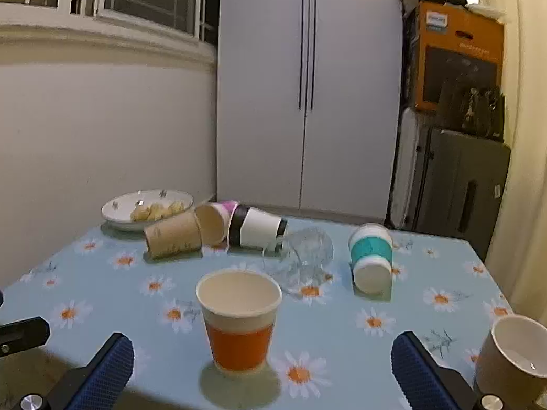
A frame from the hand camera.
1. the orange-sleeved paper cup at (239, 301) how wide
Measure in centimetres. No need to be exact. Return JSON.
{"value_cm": 6}
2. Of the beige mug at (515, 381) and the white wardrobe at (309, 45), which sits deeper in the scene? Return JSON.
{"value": "white wardrobe"}
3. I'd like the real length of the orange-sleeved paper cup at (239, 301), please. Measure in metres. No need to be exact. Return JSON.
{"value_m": 0.10}
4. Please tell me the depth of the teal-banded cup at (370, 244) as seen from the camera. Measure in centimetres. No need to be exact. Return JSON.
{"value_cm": 45}
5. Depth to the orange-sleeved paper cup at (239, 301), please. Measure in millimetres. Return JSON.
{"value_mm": 302}
